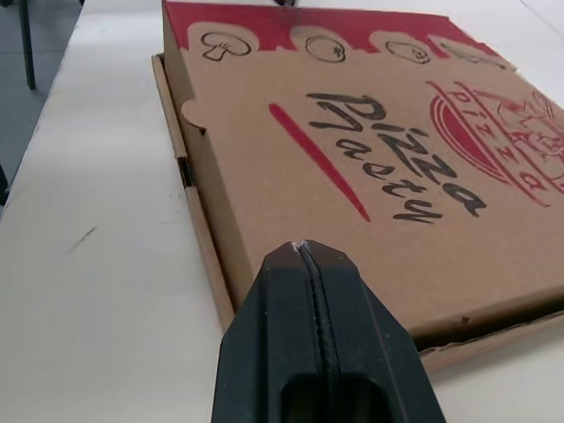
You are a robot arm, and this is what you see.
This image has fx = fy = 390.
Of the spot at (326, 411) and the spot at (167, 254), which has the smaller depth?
spot at (326, 411)
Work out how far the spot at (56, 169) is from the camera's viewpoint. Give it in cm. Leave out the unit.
22.2
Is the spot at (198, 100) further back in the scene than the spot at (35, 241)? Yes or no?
no
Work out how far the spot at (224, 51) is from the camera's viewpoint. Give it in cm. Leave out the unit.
17.1
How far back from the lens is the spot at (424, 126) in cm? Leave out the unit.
16.4
